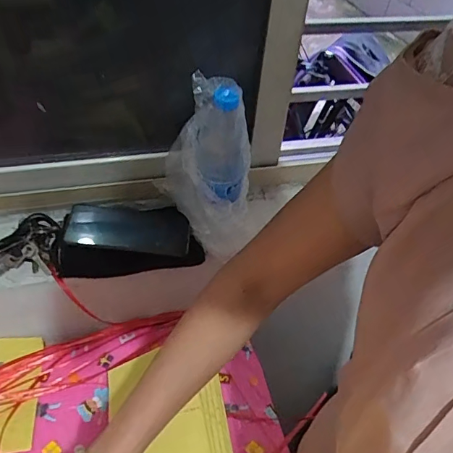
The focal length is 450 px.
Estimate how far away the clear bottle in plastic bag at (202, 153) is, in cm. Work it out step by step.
Opposite edges: (216, 77), (210, 254)
Real size ≈ 24.3 cm
Apparent size = √((216 − 210)² + (254 − 77)²) = 177 px
Depth = focal length × real size / apparent size = 450 × 24.3 / 177 = 61.8 cm
